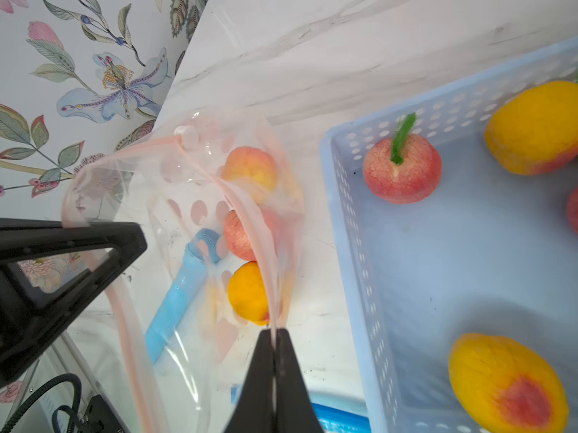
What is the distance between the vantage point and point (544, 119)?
188mm

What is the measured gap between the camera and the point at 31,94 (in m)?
0.358

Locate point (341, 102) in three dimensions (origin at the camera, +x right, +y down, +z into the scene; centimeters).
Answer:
(6.8, -14.2, 32.2)

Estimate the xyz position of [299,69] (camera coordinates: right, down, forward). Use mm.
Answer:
(15, -206, 358)

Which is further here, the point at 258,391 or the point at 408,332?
the point at 408,332

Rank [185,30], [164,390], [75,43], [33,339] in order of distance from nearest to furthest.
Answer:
[33,339] → [164,390] → [75,43] → [185,30]

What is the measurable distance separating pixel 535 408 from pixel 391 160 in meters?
0.182

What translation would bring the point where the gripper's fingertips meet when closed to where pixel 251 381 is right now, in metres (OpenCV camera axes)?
(-0.004, -0.004, -0.027)

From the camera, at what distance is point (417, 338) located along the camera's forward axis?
0.243m

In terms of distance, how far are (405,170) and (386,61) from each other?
168 mm

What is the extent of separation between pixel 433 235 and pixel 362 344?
0.132m

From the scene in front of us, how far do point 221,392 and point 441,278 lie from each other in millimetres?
286

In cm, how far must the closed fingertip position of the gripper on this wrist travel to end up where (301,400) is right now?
3.4

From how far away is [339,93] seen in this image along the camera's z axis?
32.5 cm

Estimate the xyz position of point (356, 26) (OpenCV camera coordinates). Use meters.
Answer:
(0.093, -0.247, 0.335)

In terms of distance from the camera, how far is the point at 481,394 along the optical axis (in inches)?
7.12

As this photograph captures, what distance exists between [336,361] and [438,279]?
12.9 centimetres

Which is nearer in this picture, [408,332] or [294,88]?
[408,332]

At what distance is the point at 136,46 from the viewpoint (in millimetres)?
454

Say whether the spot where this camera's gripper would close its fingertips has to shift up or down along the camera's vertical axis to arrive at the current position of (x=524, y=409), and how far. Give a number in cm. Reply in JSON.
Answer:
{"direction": "down", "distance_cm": 6.5}

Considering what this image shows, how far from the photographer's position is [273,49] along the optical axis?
1.268ft

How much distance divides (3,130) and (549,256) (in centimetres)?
69.5

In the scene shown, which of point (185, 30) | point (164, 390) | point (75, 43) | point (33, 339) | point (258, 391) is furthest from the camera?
point (185, 30)

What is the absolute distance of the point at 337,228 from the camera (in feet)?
0.696

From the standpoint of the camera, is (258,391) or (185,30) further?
(185,30)

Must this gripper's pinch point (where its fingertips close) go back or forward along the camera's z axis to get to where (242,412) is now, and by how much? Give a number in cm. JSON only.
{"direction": "back", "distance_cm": 3.7}

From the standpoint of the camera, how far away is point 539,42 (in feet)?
0.827
